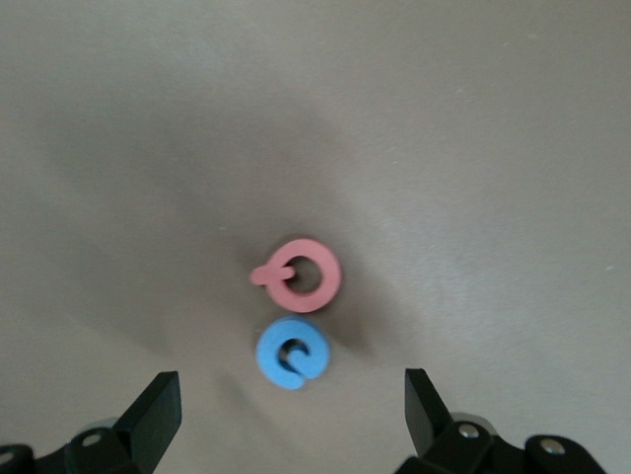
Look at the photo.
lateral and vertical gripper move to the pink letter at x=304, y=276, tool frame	5 mm to the right and 41 mm up.
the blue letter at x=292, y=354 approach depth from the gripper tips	9 mm.
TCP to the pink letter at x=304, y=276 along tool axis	16 mm.
